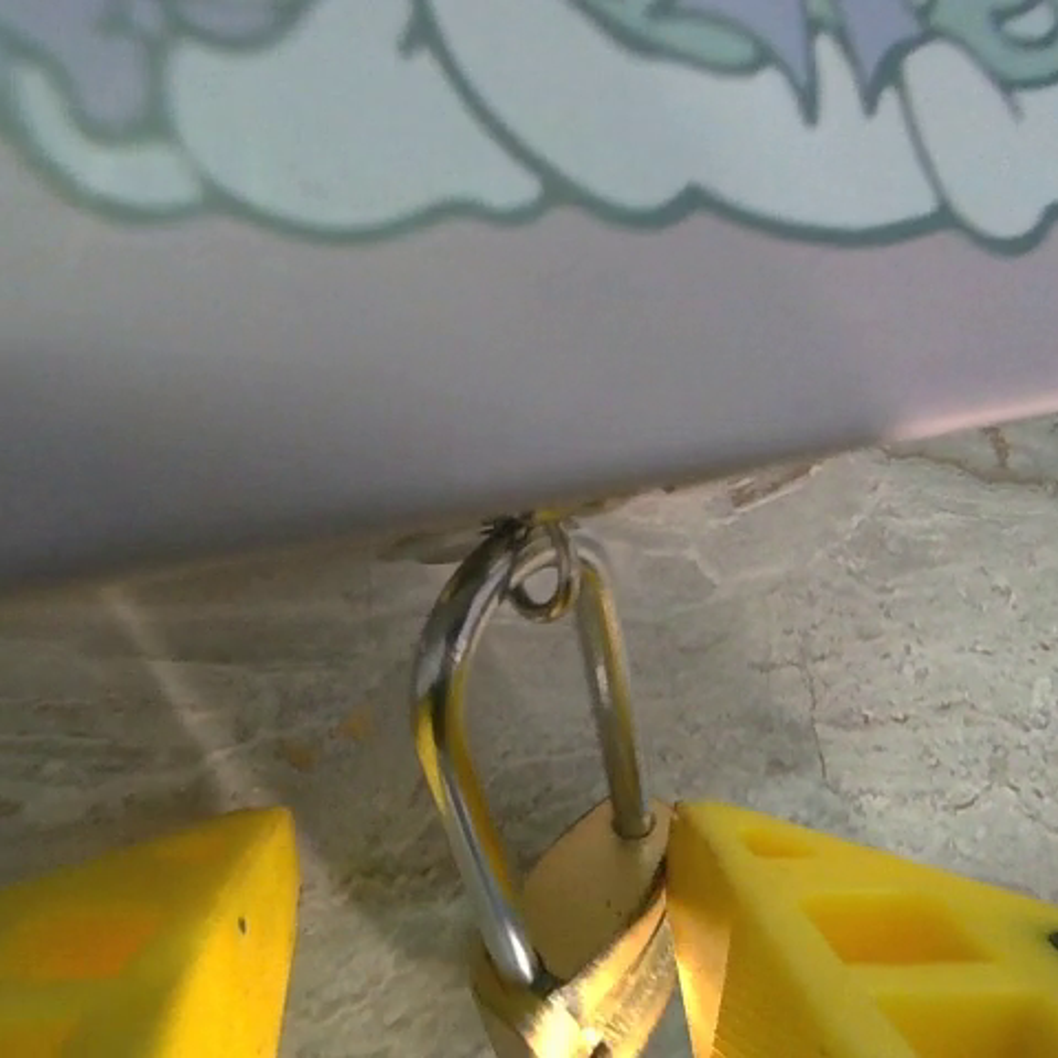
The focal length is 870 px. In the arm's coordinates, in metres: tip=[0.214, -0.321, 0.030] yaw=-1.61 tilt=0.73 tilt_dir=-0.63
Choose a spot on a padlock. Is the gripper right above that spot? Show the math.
Padlock: pixel (569, 913)
Going straight down, the gripper lands at: (476, 855)
Offset right in the picture: about 0.010 m
Offset up in the picture: about -0.007 m
Picture right, in the arm's axes = (cos(yaw), sin(yaw)) = (cos(-1.61), sin(-1.61)) = (-0.039, -0.999)
Picture up, in the arm's axes = (-sin(yaw), cos(yaw)) = (0.999, -0.039)
Move = offset right * picture right + offset up * picture up = 0.010 * (-0.039, -0.999) + (-0.007) * (0.999, -0.039) = (-0.007, -0.010) m
Goal = tip + move = (0.214, -0.321) + (-0.007, -0.010) = (0.207, -0.331) m
Distance to move = sqrt((-0.007)^2 + (-0.010)^2) = 0.012 m
Lined up (within 0.02 m)? 0.012 < 0.02, so yes
